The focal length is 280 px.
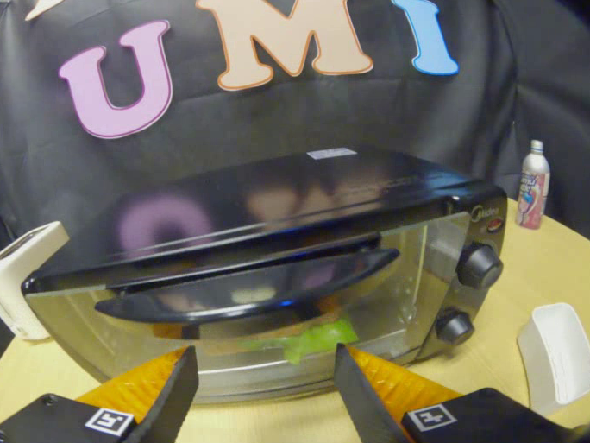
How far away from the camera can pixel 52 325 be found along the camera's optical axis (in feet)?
0.392

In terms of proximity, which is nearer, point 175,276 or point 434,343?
point 175,276

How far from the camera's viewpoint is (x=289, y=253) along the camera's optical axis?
0.125 metres

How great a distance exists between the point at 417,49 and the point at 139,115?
2.273ft

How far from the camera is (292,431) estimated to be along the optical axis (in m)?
0.173

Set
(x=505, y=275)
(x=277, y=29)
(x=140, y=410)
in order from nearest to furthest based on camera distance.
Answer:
(x=140, y=410), (x=505, y=275), (x=277, y=29)

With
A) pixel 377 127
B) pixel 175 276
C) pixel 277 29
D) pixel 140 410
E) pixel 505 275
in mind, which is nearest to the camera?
pixel 140 410

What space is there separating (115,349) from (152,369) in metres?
0.081

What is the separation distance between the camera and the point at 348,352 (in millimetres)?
128

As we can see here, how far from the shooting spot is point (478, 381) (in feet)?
0.600

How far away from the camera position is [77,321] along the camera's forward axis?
0.130 metres

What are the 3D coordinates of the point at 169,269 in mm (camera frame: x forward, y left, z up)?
(119, 57, -25)

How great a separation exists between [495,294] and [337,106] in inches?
20.42

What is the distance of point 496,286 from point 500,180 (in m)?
0.677

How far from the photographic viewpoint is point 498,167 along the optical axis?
0.748 metres

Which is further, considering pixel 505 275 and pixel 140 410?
pixel 505 275

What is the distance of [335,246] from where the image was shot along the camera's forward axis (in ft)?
0.421

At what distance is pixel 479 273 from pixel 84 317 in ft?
0.848

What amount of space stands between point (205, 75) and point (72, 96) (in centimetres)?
32.8

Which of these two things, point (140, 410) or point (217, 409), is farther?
point (217, 409)

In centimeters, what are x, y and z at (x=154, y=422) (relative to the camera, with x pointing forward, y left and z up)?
(6.2, 4.5, -7.7)

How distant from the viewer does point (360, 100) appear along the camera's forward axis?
584 mm

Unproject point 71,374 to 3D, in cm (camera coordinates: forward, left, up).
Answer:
(22.1, 28.2, -22.0)
